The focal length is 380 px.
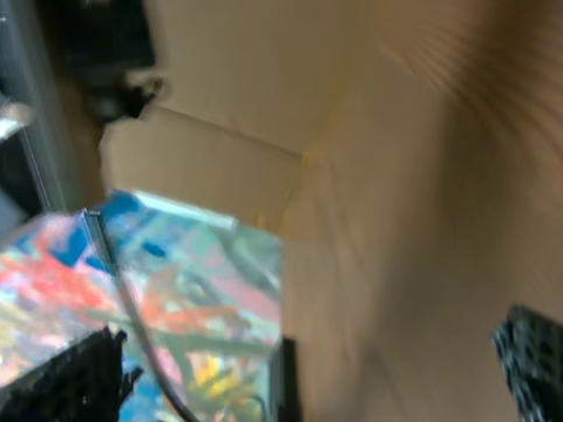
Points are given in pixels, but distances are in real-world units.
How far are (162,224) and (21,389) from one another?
34.17 inches

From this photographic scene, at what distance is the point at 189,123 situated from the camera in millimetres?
766

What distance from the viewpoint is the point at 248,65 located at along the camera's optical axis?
2.340ft

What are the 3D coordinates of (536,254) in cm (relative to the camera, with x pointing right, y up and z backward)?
(14.1, -2.4, -20.4)

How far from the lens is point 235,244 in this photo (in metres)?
0.937

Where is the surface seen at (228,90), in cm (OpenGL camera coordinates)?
(-10.2, 23.2, -73.6)

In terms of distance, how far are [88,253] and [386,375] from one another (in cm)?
84.1

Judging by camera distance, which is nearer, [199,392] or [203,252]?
[203,252]

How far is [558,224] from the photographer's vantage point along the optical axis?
195 millimetres

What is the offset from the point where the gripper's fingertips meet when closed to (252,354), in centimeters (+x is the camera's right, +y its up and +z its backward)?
(-8.8, -39.5, -104.7)

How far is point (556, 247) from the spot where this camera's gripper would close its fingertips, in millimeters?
173

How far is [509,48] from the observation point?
277 mm

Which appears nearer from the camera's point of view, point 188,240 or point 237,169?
point 237,169

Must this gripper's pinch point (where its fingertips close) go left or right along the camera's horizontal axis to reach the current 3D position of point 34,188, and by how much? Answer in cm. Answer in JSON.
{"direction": "left", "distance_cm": 18.0}

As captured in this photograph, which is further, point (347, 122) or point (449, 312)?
point (347, 122)

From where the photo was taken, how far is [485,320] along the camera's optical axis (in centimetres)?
22.7

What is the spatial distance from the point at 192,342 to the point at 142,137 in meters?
0.631

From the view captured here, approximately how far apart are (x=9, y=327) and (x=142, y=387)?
41.7 centimetres

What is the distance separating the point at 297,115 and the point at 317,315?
418mm

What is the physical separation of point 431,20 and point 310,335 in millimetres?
418

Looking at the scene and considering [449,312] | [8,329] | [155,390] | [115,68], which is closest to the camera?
[115,68]

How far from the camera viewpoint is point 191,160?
80.4 centimetres

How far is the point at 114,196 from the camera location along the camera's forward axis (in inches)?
33.95

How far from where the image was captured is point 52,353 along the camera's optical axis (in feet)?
3.669

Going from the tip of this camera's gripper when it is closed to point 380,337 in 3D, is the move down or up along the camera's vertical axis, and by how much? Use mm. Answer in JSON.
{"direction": "down", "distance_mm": 79}

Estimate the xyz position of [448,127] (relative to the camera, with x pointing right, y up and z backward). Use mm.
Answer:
(147, 74, -327)

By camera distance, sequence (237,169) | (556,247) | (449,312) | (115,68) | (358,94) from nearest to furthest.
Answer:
(556,247)
(115,68)
(449,312)
(358,94)
(237,169)
